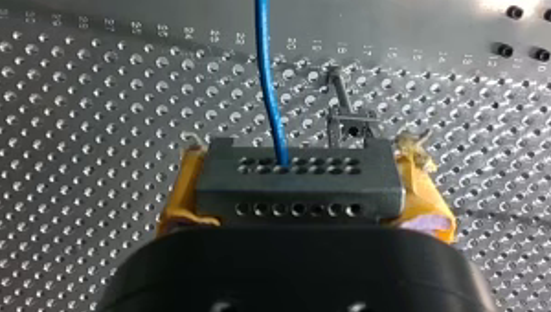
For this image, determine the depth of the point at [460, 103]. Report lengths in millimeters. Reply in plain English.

From the viewpoint of this photo, the point at [460, 103] is 446 mm away.

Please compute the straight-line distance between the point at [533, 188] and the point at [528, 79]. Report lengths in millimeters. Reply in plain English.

From the point at [533, 188] to the point at [528, 79] it is 101 mm.

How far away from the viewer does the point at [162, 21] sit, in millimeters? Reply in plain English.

The depth of the point at [162, 21] is 423 mm.

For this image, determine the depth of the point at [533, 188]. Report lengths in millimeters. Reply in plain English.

The distance between the lens and the point at [533, 188] is 478 mm.

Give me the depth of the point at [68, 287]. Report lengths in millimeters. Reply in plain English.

The depth of the point at [68, 287] is 529 mm.

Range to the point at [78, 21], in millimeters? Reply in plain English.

The image puts the point at [78, 21] at a depth of 425 mm.

